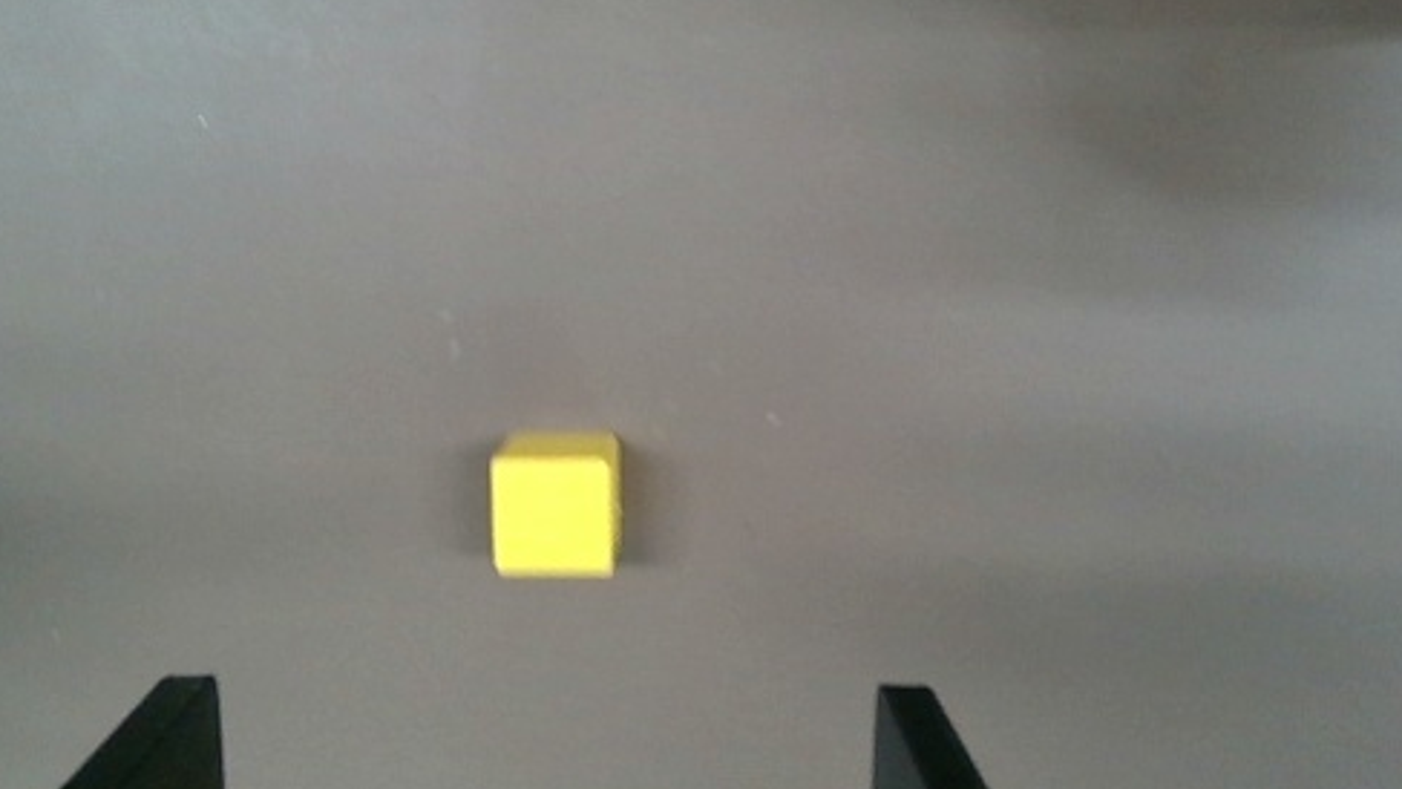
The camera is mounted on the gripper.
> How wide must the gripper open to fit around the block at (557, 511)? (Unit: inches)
It's about 2.1 inches across.
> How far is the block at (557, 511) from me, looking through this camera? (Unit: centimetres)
Somewhere near 46.5 centimetres.
